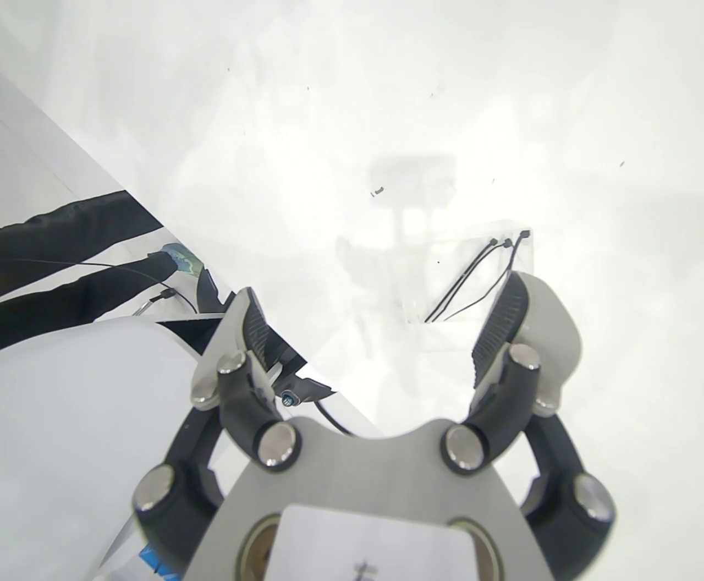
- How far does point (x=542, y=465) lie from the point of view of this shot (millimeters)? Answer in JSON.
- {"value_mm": 70}
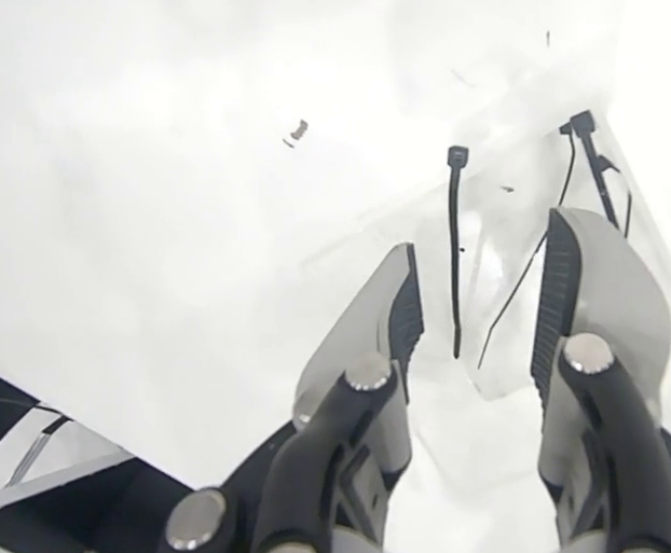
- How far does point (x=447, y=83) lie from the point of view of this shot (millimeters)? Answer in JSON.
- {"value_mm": 143}
